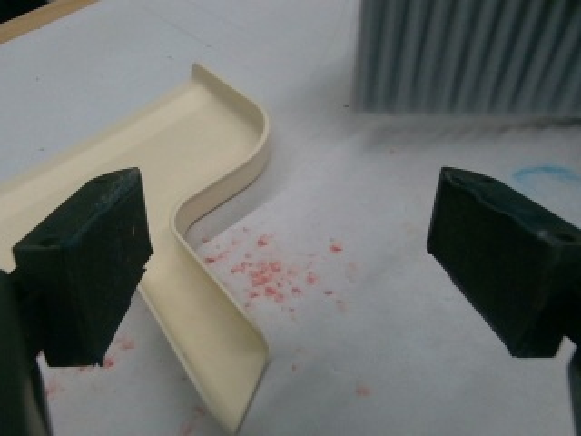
The 3D distance between point (491, 137) and the handle at (202, 318) comes to 16.7 centimeters.
The distance between the lens and the handle at (202, 318) is 15.6 centimeters.
Measured from the camera, the farther of point (222, 229) and point (169, 360) is point (222, 229).
The distance between the lens and point (198, 138) is 22.1 centimeters.
The image puts point (496, 282) at a depth of 8.4 centimeters.
Along the camera's viewing axis, point (209, 204) is 18.4 centimeters out.
The scene depth at point (224, 46) is 28.2 centimeters.
Taking depth into account, point (169, 360) and point (496, 282) are 11.7 centimeters apart.
